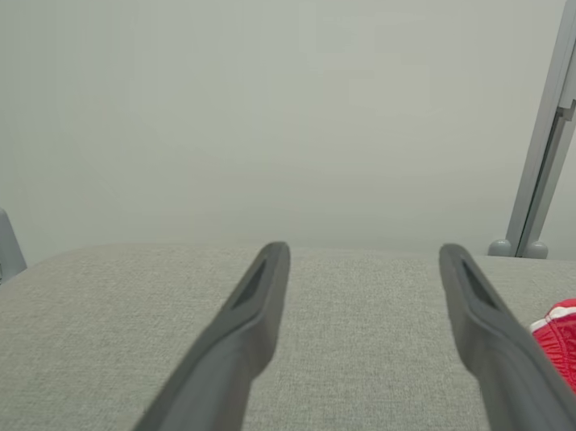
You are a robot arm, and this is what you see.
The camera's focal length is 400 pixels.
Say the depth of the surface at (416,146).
64 centimeters or so.

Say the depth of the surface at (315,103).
66 centimeters or so.

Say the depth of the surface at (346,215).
73 centimeters or so.

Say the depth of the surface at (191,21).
65 centimeters or so.

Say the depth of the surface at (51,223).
88 centimeters or so.

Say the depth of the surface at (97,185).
82 centimeters or so.

